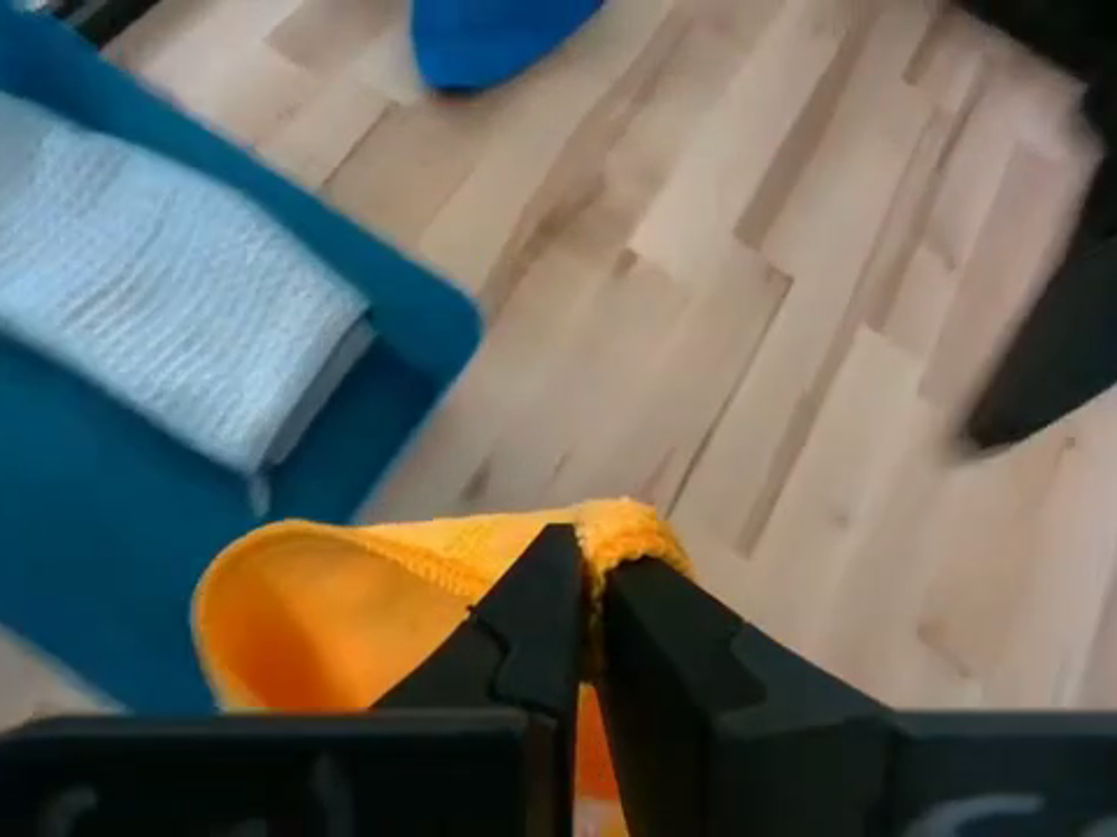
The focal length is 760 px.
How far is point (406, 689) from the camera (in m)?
0.062
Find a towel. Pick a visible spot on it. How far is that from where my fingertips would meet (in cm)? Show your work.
Where the fingertips would meet: pixel (583, 558), depth ≈ 11.0 cm
Towel: pixel (59, 235), depth ≈ 30.1 cm
Ahead = object depth - fingertip depth = 30.1 - 11.0 = 19.1 cm
Right of the fingertips ≈ -19.3 cm
Down from the fingertips ≈ -9.6 cm
Straight-line distance = sqrt(ahead^2 + right^2 + down^2) = sqrt(19.1^2 + (-19.3)^2 + (-9.6)^2) = 28.8 cm
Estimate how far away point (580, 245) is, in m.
0.388
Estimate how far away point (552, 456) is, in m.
0.349
